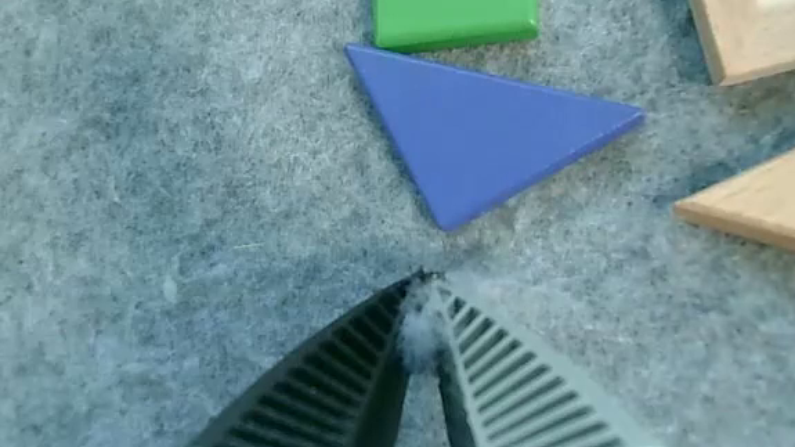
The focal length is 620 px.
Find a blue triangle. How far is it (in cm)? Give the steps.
Pixel: (477, 137)
Endpoints: (463, 223), (496, 76)
Span in the image = √((496 - 463)² + (223 - 76)²) = 151 px
Real span ≈ 3.1 cm
Depth = focal length · real span / span in the image = 620 · 3.1 / 151 = 12.7 cm
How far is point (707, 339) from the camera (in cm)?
12.3
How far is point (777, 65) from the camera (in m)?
0.118
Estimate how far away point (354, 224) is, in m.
0.139
